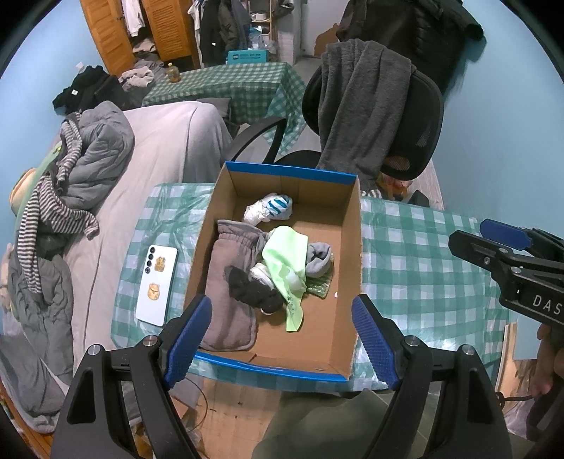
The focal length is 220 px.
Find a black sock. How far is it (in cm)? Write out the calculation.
Position in the image: (254, 290)
Edge pixels: (226, 279), (283, 306)
Size in the image = √((283 - 226)² + (306 - 279)²) = 63 px
True size ≈ 9.5 cm
Depth = focal length × true size / size in the image = 220 × 9.5 / 63 = 33.2 cm
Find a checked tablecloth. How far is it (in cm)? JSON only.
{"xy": [416, 254], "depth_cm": 39.0}
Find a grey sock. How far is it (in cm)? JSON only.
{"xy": [319, 260], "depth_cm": 34.9}
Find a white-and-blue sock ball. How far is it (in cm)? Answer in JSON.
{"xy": [270, 208], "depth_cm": 38.1}
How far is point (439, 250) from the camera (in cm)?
39.2
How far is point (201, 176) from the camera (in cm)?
103.6
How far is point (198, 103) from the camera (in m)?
1.008
